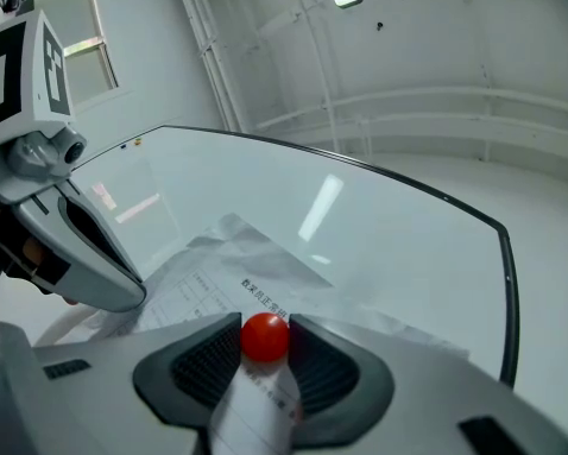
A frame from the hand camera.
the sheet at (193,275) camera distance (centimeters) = 13.8
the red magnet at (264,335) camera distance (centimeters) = 10.2
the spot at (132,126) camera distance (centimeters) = 127.8
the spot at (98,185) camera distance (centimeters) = 29.5
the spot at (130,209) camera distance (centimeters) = 21.1
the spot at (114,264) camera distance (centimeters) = 9.0
